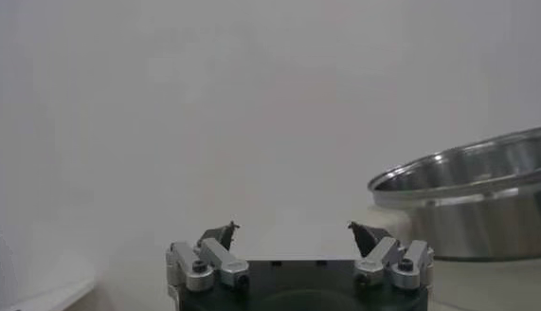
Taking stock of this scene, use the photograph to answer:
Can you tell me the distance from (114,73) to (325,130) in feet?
1.60

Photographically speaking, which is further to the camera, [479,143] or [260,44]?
[260,44]

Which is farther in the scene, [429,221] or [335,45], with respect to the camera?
[335,45]

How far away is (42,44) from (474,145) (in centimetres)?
88.5

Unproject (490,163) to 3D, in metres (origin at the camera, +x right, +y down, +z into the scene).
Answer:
(0.344, 0.012, 0.475)

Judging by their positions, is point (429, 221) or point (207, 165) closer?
point (429, 221)

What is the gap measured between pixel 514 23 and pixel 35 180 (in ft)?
3.70

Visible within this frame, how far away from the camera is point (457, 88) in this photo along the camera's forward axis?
2.235ft

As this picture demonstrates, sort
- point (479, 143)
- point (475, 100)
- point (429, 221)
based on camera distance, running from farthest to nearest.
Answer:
point (475, 100)
point (479, 143)
point (429, 221)

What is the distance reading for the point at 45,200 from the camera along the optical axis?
2.335 ft

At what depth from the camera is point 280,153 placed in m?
0.70

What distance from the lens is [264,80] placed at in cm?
69.7

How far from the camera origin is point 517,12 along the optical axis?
0.67 m

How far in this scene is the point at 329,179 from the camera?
706mm

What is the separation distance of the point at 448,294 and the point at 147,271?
635mm

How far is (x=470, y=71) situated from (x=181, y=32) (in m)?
0.65

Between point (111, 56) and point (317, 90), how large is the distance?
46.5cm

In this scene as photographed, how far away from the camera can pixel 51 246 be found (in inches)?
28.23

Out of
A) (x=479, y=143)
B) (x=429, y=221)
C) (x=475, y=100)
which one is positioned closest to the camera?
(x=429, y=221)

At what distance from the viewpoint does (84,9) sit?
0.69m

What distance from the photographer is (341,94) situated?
695 mm

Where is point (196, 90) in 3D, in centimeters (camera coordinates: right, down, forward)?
(-16.5, -14.5, 70.0)

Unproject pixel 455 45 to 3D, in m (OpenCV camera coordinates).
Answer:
(0.410, -0.243, 0.678)
